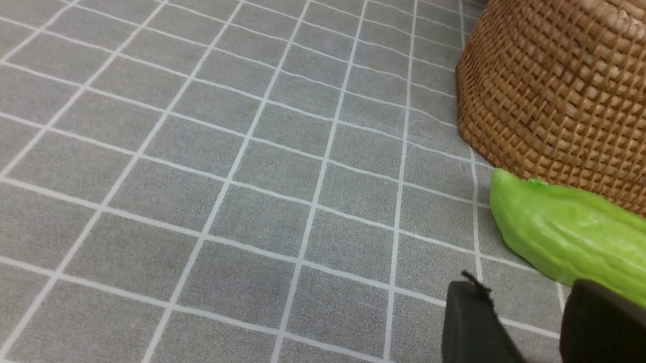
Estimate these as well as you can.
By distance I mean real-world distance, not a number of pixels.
> How far apart, point to point, are pixel column 458, row 26 and pixel column 195, row 156? Use a full sentence.
As the crow flies, pixel column 458, row 26 to pixel column 195, row 156 is 322 mm.
> Which of pixel column 458, row 26 and pixel column 369, row 216 is the camera farther from? Use a full sentence.
Between pixel column 458, row 26 and pixel column 369, row 216, the object deeper in the scene is pixel column 458, row 26.
> What is the depth value of pixel column 97, row 302? Use a full sentence.
The estimated depth of pixel column 97, row 302 from the camera is 198 mm.
> Quick one: depth of pixel column 195, row 156? Use a full sentence.
From the lens, pixel column 195, row 156 is about 268 mm away.
> Could you work out the distance between pixel column 369, row 216 and pixel column 97, row 302? Use a full sentence.
The vector from pixel column 369, row 216 to pixel column 97, row 302 has a length of 139 mm.
> So how much further back is pixel column 579, row 276 than pixel column 599, row 295, then? Use a full sentence.
Pixel column 579, row 276 is more remote from the camera than pixel column 599, row 295 by 154 mm.
> i need the depth for pixel column 159, row 70
Use a full sentence.
Seen from the camera, pixel column 159, row 70 lies at a depth of 310 mm.
